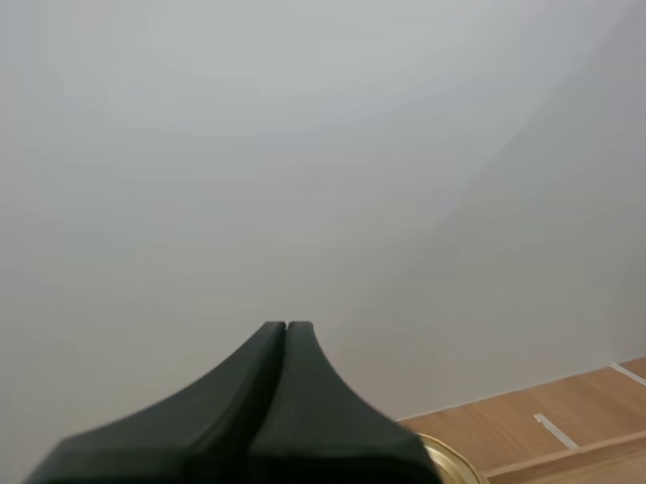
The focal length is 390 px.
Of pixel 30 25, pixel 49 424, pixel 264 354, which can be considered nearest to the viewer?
pixel 264 354

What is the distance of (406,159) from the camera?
0.49 m

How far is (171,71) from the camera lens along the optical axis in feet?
1.41

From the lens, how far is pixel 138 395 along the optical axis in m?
0.49

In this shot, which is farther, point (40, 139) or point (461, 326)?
point (461, 326)

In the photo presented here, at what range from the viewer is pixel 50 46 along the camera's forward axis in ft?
1.34

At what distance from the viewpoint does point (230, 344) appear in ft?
1.63

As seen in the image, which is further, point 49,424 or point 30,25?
point 49,424

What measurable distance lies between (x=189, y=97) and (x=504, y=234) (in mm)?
428

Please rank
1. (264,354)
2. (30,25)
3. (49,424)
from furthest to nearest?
(49,424)
(30,25)
(264,354)

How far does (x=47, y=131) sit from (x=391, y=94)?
1.275ft

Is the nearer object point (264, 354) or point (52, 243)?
point (264, 354)

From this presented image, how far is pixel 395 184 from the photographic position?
49.1 cm

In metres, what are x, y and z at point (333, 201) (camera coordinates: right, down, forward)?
(0.004, -0.049, 0.484)

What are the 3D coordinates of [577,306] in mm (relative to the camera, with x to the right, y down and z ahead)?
(355, 93, 557)

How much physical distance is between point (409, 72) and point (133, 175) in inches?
13.57

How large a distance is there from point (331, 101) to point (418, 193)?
0.15 meters

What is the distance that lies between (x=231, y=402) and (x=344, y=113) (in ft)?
1.44

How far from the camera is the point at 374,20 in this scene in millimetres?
450

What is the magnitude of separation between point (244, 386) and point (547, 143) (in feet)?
1.81

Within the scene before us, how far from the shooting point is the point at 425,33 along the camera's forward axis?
1.516 ft

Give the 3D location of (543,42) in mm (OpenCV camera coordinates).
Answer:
(267, -248, 486)

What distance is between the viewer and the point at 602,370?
0.57 meters
